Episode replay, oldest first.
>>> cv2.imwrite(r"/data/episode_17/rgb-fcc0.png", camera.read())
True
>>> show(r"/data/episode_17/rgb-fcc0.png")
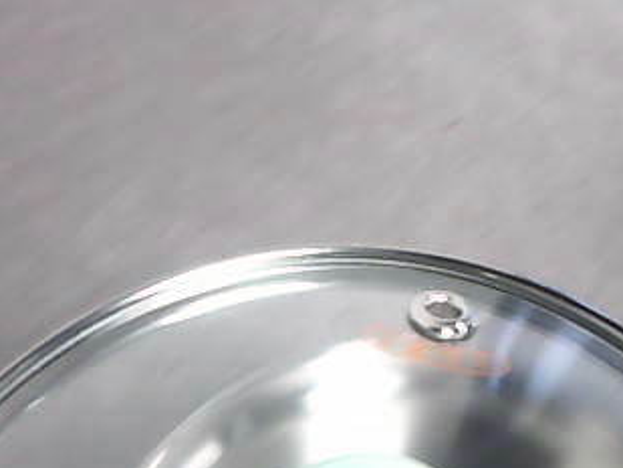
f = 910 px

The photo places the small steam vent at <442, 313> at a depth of 174 millimetres.
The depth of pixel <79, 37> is 585 millimetres.
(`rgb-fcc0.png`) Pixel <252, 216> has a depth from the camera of 486 millimetres.
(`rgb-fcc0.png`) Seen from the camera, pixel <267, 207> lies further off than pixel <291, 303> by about 313 millimetres.
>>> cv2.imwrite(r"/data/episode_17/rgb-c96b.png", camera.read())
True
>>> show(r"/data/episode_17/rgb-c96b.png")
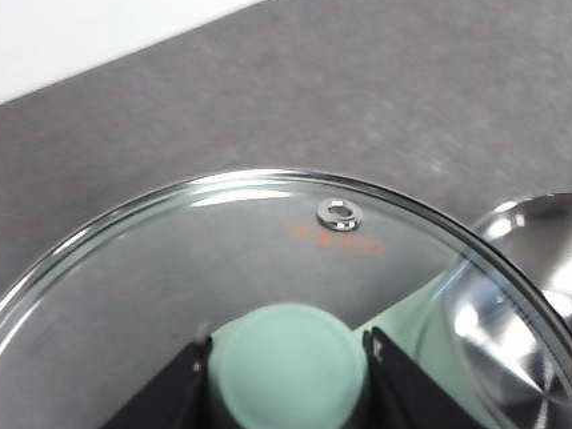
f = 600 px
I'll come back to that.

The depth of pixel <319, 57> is 605 millimetres.
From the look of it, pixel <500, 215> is 316 millimetres from the camera.
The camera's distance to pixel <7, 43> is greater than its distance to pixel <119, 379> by 363 millimetres.
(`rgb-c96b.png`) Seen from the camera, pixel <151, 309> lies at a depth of 160 millimetres.
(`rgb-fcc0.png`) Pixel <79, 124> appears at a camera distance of 531 millimetres.
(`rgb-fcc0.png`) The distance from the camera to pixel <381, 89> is 560 millimetres.
